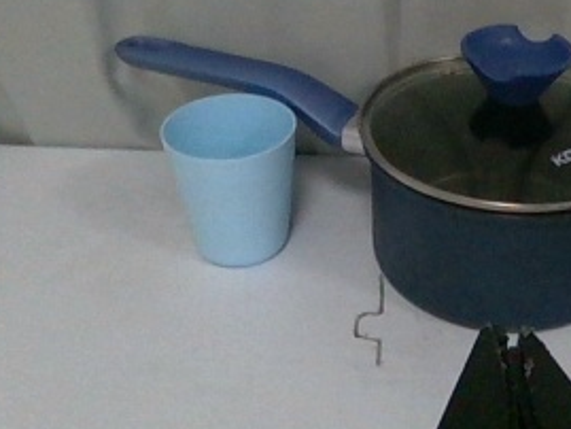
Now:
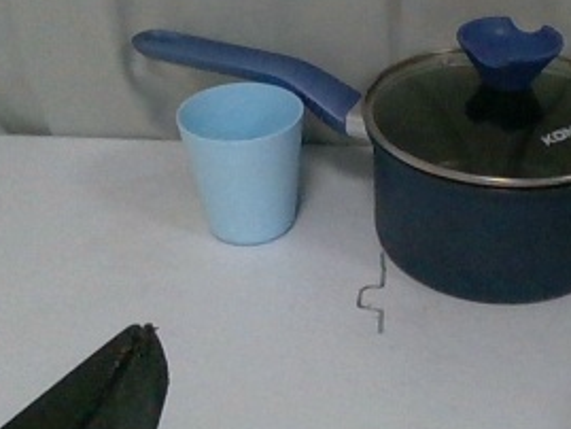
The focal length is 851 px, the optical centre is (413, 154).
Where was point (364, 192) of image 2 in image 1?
[361, 207]
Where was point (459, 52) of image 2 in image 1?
[462, 61]
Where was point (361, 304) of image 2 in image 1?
[358, 333]
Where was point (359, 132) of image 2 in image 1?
[356, 148]
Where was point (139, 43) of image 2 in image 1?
[122, 51]
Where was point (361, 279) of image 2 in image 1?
[358, 305]
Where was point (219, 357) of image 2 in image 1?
[205, 393]
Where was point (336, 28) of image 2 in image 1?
[332, 35]
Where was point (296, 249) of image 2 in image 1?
[288, 271]
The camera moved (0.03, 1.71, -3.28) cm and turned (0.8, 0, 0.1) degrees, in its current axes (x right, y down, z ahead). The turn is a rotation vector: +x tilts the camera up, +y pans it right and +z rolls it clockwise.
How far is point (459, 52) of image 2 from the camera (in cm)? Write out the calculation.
Same point in image 1: (462, 61)
Lens distortion: small
Corrected for the turn = (462, 61) rotated by (-0.8, 0, -0.1) degrees = (462, 73)
Disparity in y = 73 - 52 = 21 px
Pixels from centre = 73 - 154 = -81 px
Depth = (focal length × move down - pixels from centre × move ahead) / disparity = (851 × 1.71 - (-81) × (-3.28)) / 21 = (1455.21 - 265.68) / 21 = 1189.53 / 21 = 56.6 cm
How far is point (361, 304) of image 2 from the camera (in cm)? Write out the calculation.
Same point in image 1: (358, 333)
Lens distortion: small
Corrected for the turn = (358, 333) rotated by (-0.8, 0, -0.1) degrees = (358, 346)
Disparity in y = 346 - 304 = 42 px
Pixels from centre = 346 - 154 = 192 px
Depth = (focal length × move down - pixels from centre × move ahead) / disparity = (851 × 1.71 - 192 × (-3.28)) / 42 = (1455.21 - (-629.76)) / 42 = 2084.97 / 42 = 49.6 cm
